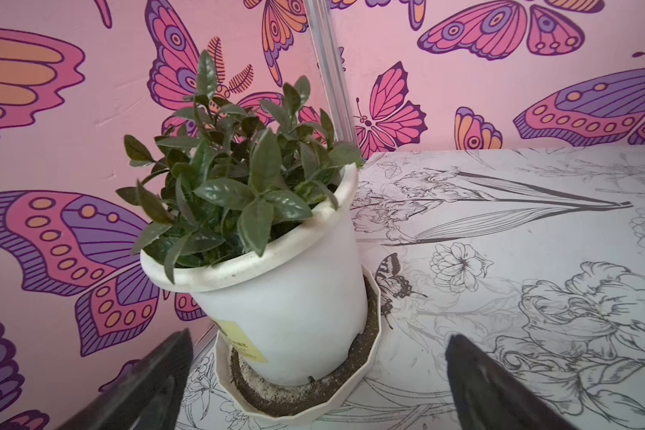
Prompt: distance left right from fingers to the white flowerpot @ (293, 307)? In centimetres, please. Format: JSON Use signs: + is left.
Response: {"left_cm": 1.6}

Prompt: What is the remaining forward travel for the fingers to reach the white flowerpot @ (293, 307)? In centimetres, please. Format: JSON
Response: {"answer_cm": 5.7}

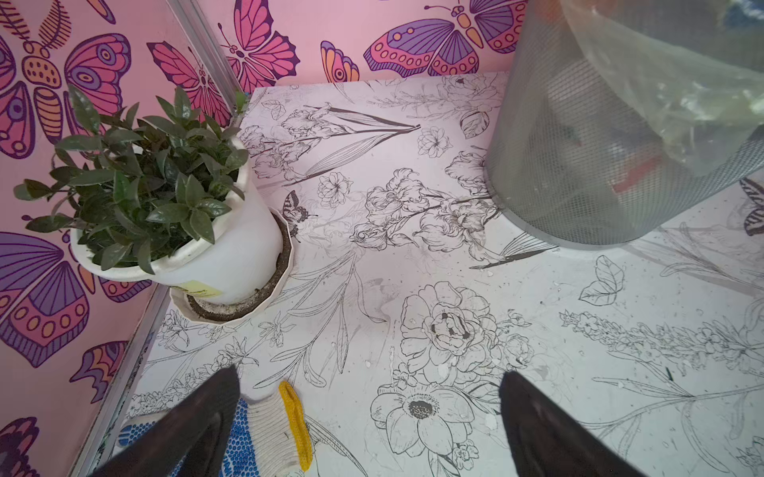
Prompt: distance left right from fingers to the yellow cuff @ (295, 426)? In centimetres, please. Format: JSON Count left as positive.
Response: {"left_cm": 7.3}

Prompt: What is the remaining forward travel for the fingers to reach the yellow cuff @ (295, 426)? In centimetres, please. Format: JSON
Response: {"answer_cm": 9.5}

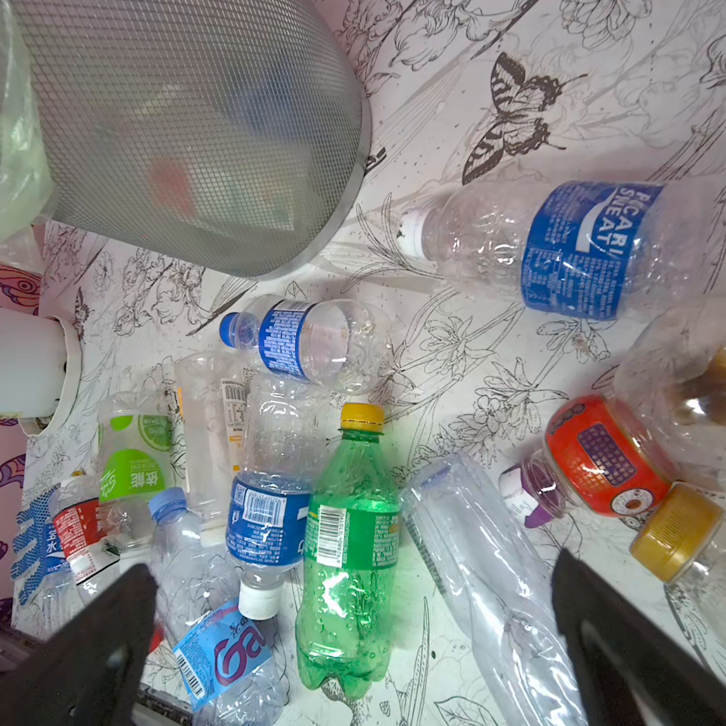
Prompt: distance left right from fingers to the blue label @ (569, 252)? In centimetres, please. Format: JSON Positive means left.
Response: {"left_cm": -10.4}

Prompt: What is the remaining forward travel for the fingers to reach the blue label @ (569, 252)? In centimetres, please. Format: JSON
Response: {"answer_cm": 13.8}

